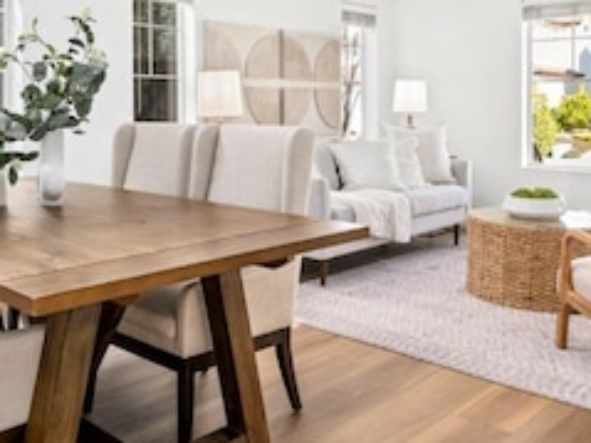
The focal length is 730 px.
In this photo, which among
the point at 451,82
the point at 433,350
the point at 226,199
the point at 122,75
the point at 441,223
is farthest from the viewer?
the point at 451,82

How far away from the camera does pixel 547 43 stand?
6233 mm

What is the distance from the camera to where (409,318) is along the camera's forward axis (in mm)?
3932

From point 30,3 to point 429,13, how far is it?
3965 mm

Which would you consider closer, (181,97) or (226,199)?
(226,199)

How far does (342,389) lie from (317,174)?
78.3 inches

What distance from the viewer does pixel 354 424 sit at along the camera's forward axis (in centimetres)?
273

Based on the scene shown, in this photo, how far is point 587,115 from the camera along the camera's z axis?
6.17m

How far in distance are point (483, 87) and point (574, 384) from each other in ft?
12.8

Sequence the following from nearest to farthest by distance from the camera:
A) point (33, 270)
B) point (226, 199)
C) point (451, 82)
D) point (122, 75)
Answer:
point (33, 270) < point (226, 199) < point (122, 75) < point (451, 82)

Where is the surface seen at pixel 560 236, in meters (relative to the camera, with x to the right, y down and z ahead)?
(1.36, 0.05, 4.01)

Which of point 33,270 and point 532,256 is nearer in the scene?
point 33,270

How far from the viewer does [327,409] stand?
284cm

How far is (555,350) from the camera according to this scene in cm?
350

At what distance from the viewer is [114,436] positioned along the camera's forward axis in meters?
2.49

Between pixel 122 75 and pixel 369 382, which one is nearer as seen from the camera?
pixel 369 382

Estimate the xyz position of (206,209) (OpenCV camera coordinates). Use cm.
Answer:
(-32, -5, 255)

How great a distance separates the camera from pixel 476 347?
3.51 m

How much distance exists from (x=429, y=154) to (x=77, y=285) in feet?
15.6

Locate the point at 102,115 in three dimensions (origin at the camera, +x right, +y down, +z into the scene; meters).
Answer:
(-1.26, -0.70, 4.59)

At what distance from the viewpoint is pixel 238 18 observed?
5.39m

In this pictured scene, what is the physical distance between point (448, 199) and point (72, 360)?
418cm

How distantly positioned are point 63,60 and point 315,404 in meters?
1.57
